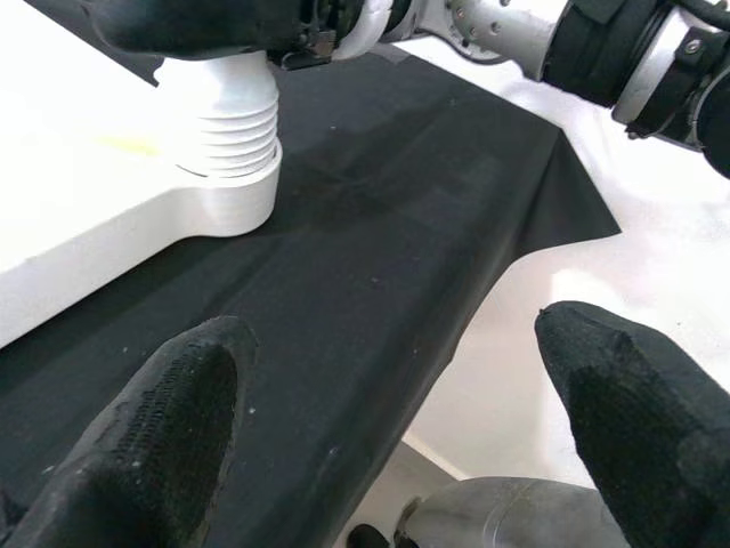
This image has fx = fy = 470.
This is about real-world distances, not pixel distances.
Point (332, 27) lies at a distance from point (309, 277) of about 13.2 centimetres.
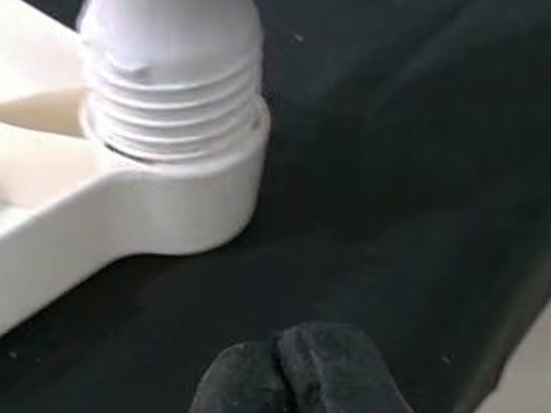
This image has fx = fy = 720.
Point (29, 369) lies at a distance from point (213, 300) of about 6.1 centimetres.
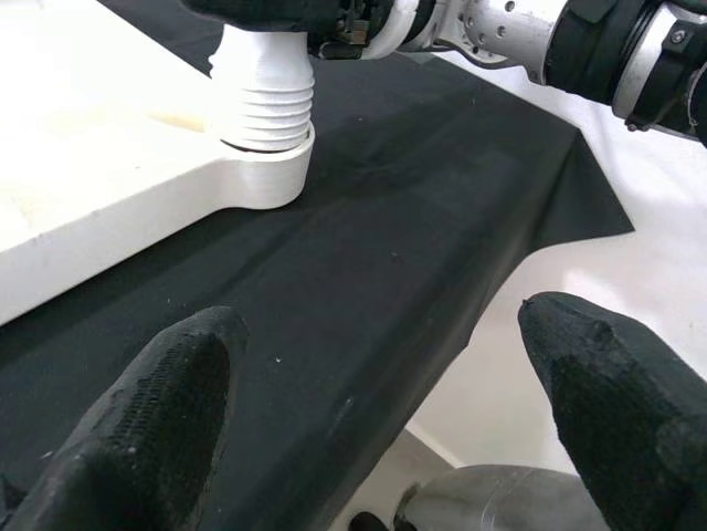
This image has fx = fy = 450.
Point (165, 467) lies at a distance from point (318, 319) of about 17.6 centimetres.
